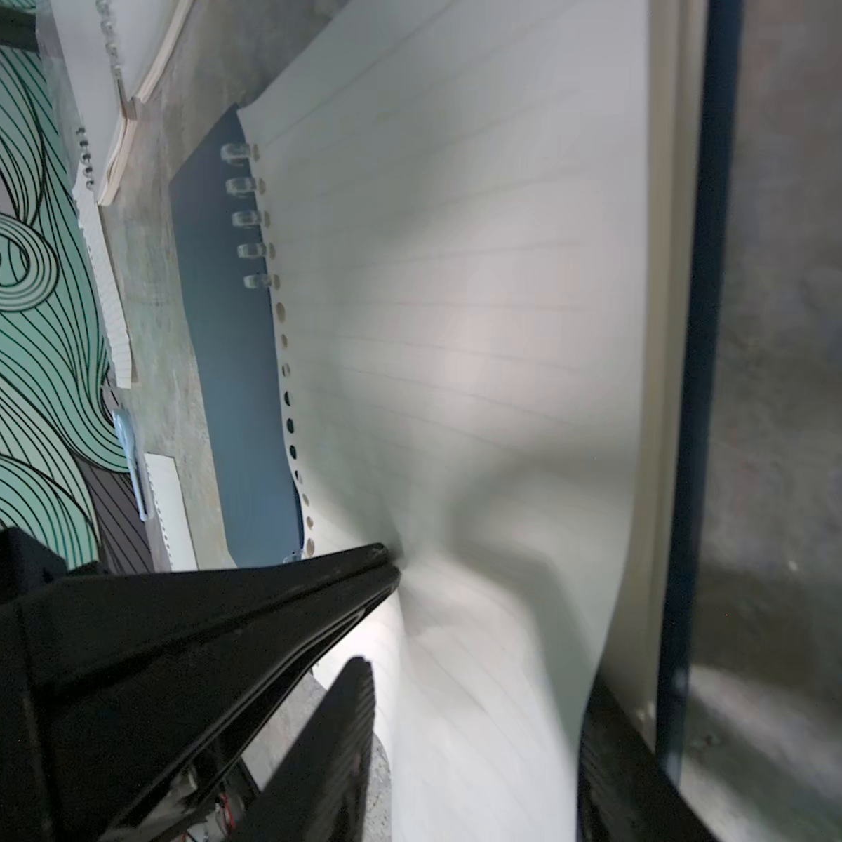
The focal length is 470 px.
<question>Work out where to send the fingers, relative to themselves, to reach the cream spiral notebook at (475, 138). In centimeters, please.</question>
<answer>right by 0.3 centimeters, up by 9.1 centimeters and forward by 3.2 centimeters</answer>
